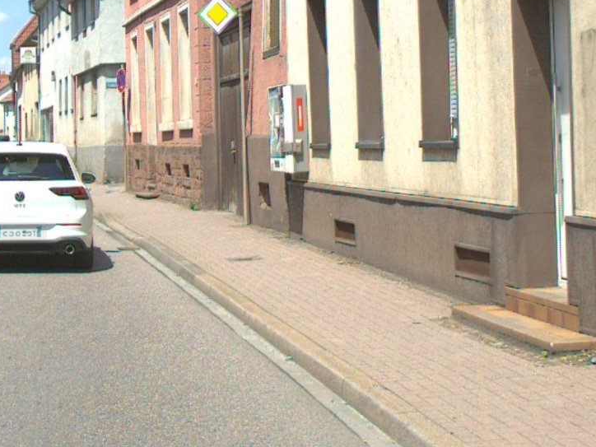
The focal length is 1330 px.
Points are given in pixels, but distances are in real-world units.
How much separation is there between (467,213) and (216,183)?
13856 mm

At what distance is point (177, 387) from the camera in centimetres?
840

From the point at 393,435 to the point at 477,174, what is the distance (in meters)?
3.88

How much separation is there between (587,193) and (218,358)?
2.72 meters

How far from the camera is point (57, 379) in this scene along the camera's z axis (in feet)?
27.7

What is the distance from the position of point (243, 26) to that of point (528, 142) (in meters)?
10.5

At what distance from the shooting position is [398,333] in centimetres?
975

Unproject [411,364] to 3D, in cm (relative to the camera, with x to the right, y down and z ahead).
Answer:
(69, 82, 844)

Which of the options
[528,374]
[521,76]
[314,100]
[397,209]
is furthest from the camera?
[314,100]

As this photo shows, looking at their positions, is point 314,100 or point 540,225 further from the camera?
point 314,100

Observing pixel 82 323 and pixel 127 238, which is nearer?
pixel 82 323

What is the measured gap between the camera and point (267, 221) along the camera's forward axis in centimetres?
1912

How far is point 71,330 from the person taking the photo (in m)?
10.5

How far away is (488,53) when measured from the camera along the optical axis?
401 inches

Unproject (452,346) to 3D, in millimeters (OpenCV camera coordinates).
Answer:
(1005, 772, 9054)

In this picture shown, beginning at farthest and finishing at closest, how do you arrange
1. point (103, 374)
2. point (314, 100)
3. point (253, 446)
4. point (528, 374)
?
point (314, 100)
point (103, 374)
point (528, 374)
point (253, 446)

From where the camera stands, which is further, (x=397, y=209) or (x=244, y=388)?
(x=397, y=209)

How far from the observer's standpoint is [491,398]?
743cm

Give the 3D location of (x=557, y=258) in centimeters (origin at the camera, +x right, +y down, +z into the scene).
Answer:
(181, 23, 975)

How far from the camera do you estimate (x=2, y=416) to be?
287 inches

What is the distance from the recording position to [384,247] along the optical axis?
43.1 ft

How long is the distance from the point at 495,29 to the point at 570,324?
7.57 feet

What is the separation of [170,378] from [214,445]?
5.89ft
